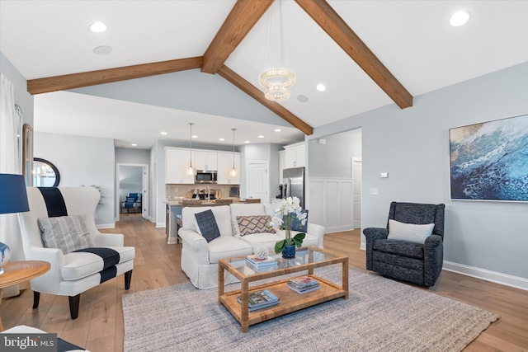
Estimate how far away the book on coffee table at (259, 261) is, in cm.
243.8
